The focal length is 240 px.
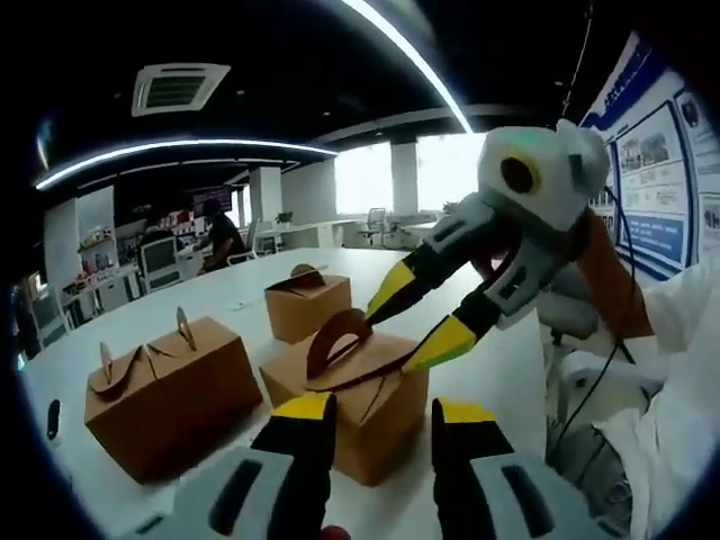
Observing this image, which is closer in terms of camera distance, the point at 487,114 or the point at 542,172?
the point at 542,172

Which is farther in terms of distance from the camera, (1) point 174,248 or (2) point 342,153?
(2) point 342,153

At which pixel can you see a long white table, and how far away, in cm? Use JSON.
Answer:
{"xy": [225, 295], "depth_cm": 55.9}

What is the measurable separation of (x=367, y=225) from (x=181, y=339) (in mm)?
4661

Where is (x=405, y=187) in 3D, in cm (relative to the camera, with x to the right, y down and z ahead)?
(56.7, -207.3, 447.4)

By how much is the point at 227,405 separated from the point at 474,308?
23.2 cm

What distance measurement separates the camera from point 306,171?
5.218m

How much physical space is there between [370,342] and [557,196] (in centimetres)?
16.0

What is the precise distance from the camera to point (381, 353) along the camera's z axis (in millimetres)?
159

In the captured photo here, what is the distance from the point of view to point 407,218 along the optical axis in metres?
4.525

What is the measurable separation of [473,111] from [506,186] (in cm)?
409.9

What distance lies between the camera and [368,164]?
4.653 m

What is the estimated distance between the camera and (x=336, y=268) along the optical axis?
0.771 meters

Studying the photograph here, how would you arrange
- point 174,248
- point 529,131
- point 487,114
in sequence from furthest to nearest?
point 487,114 > point 174,248 > point 529,131

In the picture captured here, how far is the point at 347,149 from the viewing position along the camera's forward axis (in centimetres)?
470.1

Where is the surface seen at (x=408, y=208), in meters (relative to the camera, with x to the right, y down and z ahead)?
(0.632, -1.631, 4.561)

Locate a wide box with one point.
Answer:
[169,394]

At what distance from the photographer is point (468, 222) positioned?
6.25 inches

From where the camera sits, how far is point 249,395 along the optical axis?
20.3cm
